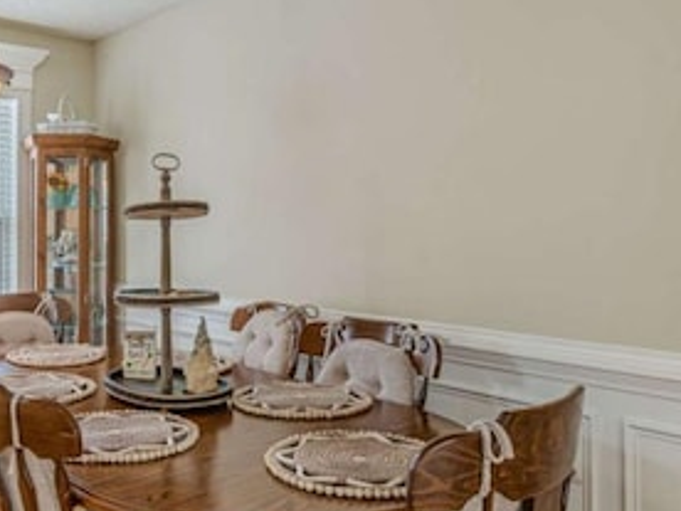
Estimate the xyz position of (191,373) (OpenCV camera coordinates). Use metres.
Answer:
(-0.45, 0.34, 2.01)

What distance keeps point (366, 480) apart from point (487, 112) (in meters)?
1.41

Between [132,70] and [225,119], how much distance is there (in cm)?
97

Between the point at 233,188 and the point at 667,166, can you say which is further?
the point at 233,188

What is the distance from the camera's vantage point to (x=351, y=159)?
2801 millimetres

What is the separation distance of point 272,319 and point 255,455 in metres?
0.94

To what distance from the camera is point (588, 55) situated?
86.2 inches

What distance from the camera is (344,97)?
9.24 feet

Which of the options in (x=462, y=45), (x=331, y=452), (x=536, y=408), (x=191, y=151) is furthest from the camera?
(x=191, y=151)

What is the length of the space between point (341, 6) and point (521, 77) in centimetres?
87

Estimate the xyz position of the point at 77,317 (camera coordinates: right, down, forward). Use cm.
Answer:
(-148, 34, 373)

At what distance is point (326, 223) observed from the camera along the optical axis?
2.91 m

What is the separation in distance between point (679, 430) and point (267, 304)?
54.8 inches

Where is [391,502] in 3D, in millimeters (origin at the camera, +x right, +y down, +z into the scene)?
(81, 453, 1341)

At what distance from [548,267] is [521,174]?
31 centimetres

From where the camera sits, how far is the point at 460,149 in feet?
8.13

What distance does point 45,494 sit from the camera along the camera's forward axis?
4.28ft

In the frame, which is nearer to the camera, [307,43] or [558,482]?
[558,482]

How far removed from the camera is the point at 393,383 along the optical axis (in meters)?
2.09

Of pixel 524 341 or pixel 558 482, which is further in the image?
pixel 524 341

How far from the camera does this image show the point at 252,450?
1.63 m

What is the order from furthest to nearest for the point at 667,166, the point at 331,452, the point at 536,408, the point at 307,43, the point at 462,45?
the point at 307,43 → the point at 462,45 → the point at 667,166 → the point at 331,452 → the point at 536,408

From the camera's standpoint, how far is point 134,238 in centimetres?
397
